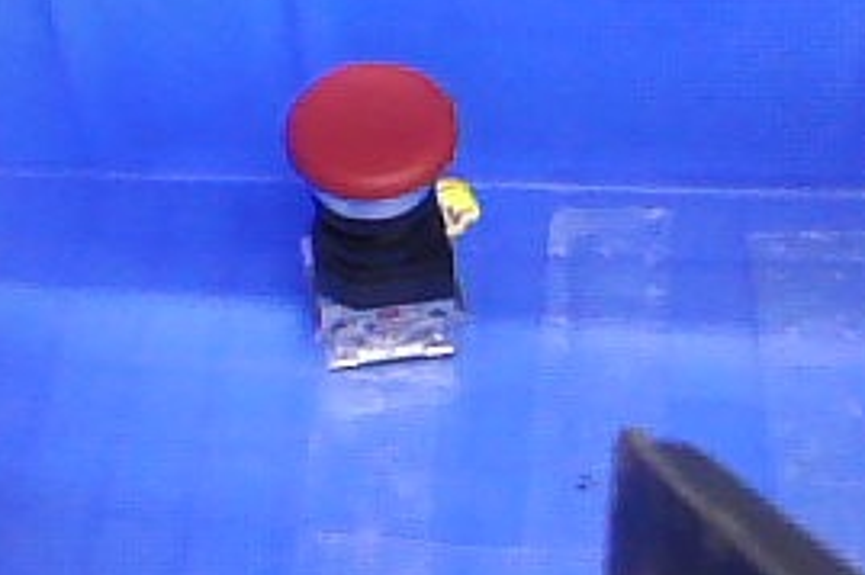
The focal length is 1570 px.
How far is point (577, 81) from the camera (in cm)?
38.7
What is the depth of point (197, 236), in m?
0.422
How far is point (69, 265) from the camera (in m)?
0.421
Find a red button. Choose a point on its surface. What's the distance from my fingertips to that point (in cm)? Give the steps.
Where the fingertips would meet: at (214, 573), depth ≈ 11.7 cm
Red button: at (374, 123), depth ≈ 34.0 cm
Ahead = object depth - fingertip depth = 34.0 - 11.7 = 22.3 cm
Right of the fingertips ≈ 3.6 cm
Down from the fingertips ≈ -3.7 cm
Total distance = √(ahead² + right² + down²) = √(22.3² + 3.6² + (-3.7)²) = 22.9 cm
